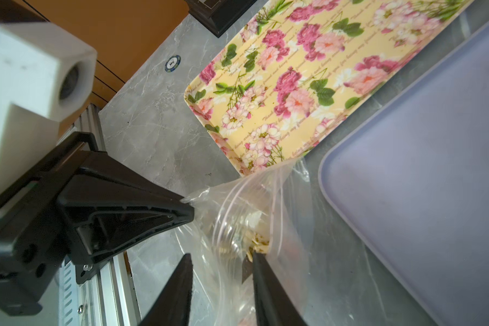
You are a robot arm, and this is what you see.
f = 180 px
**Question:** Could you estimate how far the floral tray at pixel (314, 55) is from the fingertips of the gripper in centimetres?
**Answer:** about 24.6 centimeters

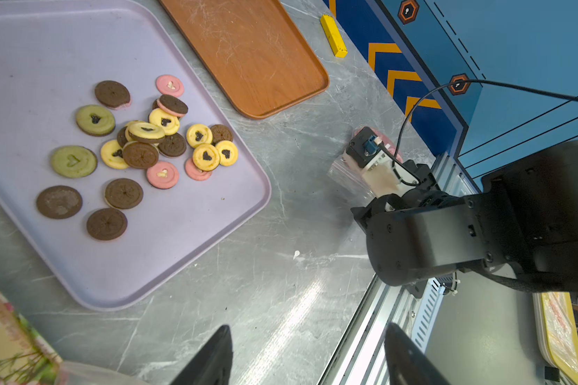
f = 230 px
**Question:** Could you estimate how far the wooden tray at pixel (249, 44) is from the fingertips of the gripper in centimetres?
**Answer:** about 43.5 centimeters

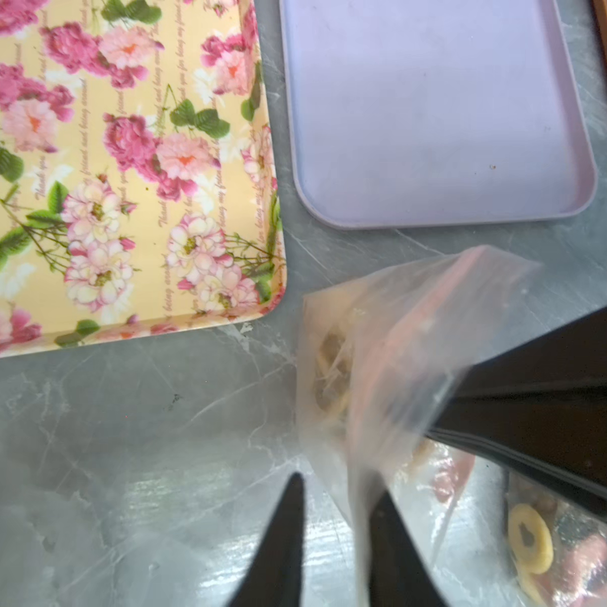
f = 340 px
**Question:** Could you estimate how far the flowered tray at pixel (72, 207) is from the fingertips of the gripper in centimetres?
**Answer:** about 21.2 centimeters

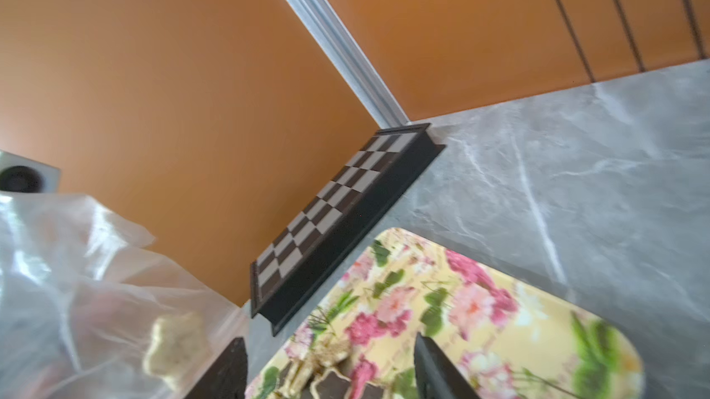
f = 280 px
**Question:** Could you estimate how far the floral tray at pixel (551, 366) is from the fingertips of the gripper in centimetres?
**Answer:** about 11.9 centimeters

